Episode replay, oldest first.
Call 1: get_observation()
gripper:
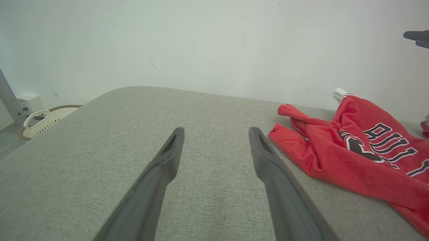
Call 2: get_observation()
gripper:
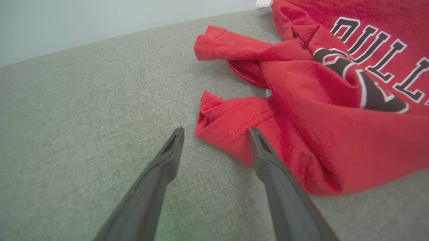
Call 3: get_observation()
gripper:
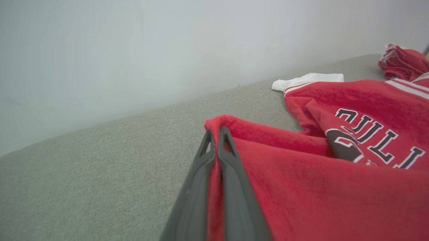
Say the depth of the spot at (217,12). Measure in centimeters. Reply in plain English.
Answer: The camera is 36.3 cm from the spot at (217,12).
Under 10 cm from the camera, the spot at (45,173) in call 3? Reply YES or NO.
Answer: NO
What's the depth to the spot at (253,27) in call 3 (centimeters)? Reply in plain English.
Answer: Looks like 41.8 cm.
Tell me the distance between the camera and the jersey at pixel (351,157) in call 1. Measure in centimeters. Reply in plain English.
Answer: I'd estimate 19.1 cm.
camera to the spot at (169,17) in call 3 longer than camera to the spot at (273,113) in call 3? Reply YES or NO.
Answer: YES
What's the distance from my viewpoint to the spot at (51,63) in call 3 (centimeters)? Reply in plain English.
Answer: 29.8 cm or so.
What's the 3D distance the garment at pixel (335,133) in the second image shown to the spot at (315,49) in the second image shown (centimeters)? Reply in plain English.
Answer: roughly 9.5 cm
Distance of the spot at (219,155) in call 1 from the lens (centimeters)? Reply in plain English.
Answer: 22.4 cm.
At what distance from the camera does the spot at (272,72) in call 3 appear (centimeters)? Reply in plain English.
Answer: Roughly 53.4 cm.
